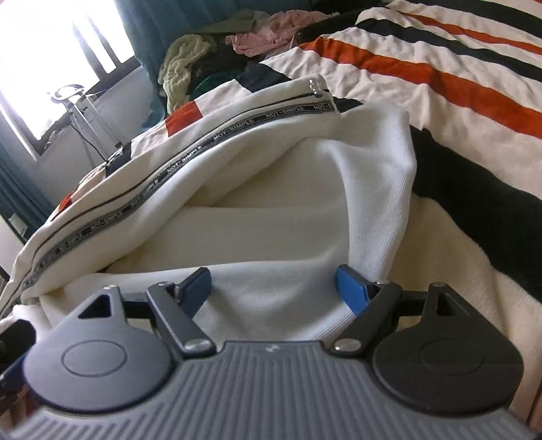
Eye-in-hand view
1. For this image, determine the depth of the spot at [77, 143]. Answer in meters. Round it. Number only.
1.36
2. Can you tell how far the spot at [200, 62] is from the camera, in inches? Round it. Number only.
46
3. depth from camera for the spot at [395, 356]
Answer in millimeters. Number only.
50
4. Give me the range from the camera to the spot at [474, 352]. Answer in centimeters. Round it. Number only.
4
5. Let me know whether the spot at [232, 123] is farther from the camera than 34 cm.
no
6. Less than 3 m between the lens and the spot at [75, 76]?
yes
